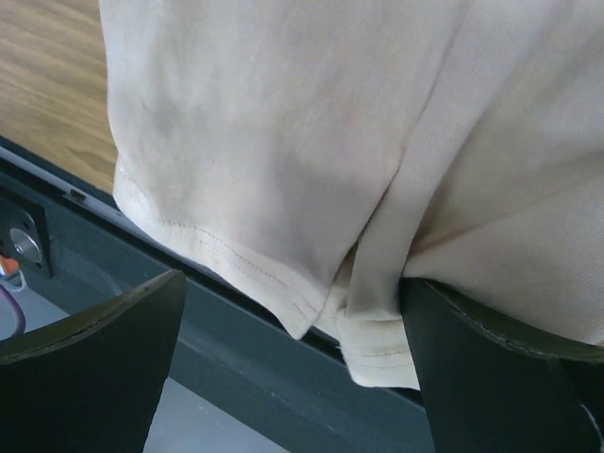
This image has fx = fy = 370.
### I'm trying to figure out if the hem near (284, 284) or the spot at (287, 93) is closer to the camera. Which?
The spot at (287, 93)

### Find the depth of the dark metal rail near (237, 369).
24.7 centimetres

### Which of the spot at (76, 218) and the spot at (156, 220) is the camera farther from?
The spot at (76, 218)

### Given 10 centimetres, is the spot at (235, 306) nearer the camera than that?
Nope

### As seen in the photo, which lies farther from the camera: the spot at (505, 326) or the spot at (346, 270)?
The spot at (346, 270)

